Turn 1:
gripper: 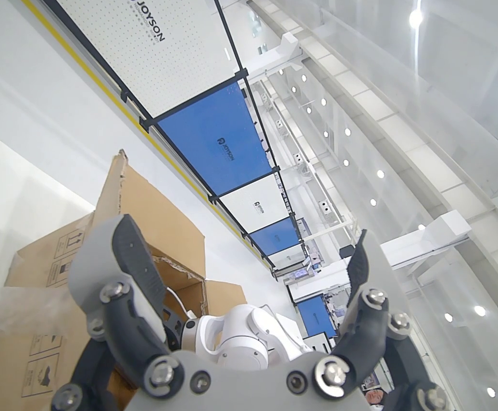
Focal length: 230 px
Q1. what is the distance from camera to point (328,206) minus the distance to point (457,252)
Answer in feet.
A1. 8.5 ft.

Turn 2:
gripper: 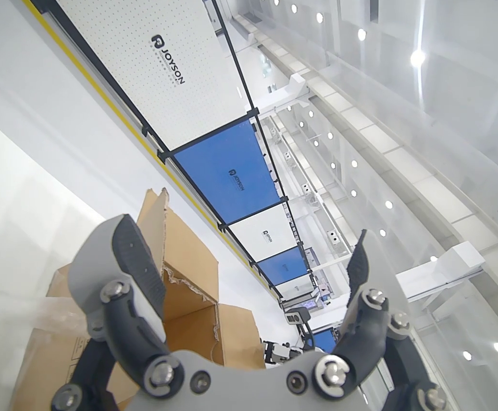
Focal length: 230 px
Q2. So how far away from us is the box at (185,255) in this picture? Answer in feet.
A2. 1.6 ft.

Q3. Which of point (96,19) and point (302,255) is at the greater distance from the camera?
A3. Point (302,255).

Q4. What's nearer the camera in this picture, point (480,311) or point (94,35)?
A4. Point (94,35).

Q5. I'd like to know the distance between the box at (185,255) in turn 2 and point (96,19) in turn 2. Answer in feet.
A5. 7.1 ft.

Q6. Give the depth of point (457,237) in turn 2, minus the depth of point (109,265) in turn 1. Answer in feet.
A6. 15.1 ft.

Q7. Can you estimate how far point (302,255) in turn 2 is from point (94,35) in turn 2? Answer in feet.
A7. 14.1 ft.

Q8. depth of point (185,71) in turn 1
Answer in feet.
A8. 7.0 ft.

